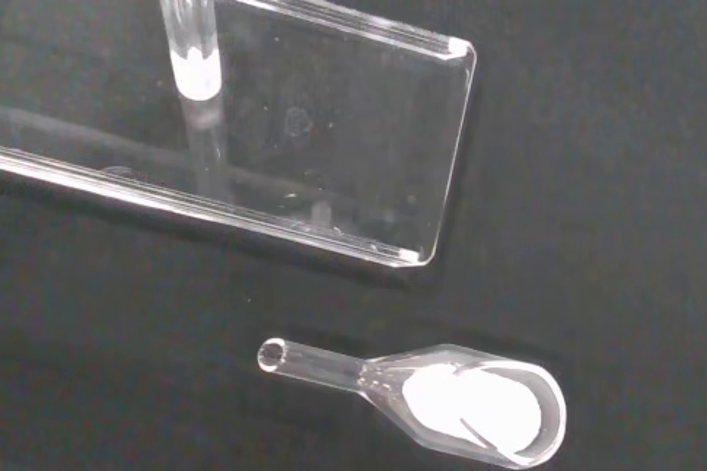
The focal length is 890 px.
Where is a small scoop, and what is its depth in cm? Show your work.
Location: (459, 401)
Opposite edges: (259, 352), (566, 427)
Size in pixels = √((566 − 259)² + (427 − 352)²) = 316 px
True size ≈ 10.9 cm
Distance = focal length × true size ÷ size in pixels = 890 × 10.9 ÷ 316 = 30.7 cm
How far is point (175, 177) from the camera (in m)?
0.32
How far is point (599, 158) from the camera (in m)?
0.36
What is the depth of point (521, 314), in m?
0.33
